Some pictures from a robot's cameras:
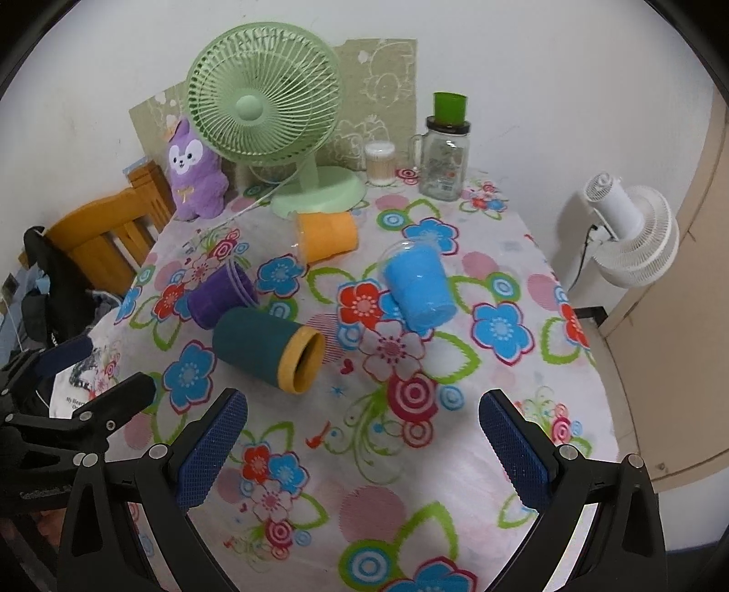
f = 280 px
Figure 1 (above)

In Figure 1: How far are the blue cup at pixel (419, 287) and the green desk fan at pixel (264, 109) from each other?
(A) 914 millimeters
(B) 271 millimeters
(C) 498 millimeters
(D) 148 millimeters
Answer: (B)
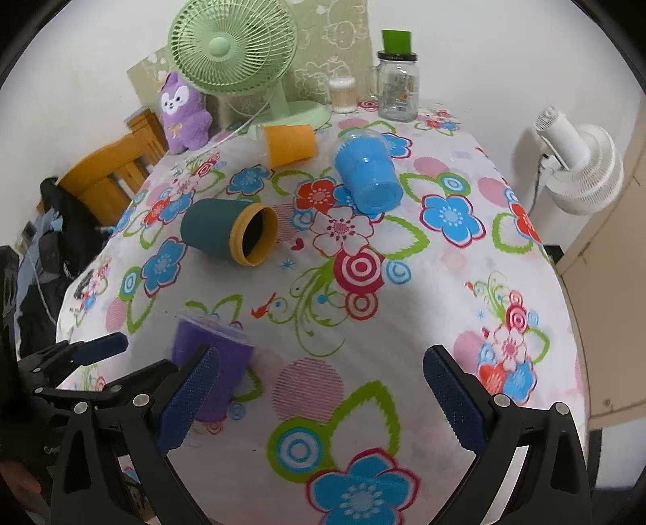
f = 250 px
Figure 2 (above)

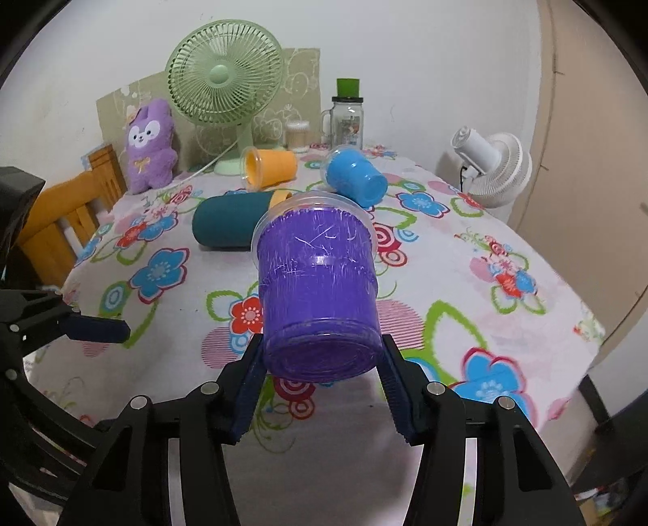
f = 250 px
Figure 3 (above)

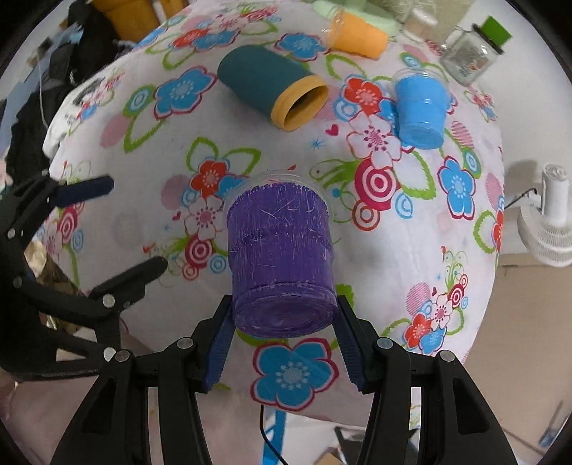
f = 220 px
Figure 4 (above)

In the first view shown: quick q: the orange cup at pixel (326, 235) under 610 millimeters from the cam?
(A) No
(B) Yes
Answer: (B)
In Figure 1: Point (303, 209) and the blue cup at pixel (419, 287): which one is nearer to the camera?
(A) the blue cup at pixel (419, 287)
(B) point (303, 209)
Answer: (A)
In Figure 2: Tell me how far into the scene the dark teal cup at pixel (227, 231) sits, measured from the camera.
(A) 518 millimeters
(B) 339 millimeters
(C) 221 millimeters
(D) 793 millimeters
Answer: (C)
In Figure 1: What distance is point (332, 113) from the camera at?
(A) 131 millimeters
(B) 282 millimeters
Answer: (B)
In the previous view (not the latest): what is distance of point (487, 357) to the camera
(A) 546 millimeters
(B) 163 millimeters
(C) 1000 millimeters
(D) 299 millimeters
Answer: (B)
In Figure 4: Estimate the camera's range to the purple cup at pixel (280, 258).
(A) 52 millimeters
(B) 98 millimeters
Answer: (B)
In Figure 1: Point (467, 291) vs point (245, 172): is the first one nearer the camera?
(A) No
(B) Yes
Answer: (B)
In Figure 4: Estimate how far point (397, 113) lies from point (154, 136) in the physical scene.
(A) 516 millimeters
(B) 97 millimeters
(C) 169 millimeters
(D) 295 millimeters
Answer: (D)
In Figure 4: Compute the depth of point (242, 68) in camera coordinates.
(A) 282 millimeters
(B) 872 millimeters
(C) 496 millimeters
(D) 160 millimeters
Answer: (D)
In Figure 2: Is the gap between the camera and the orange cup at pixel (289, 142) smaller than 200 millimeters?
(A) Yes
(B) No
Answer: (B)
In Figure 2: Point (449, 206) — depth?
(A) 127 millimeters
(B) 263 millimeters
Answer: (B)
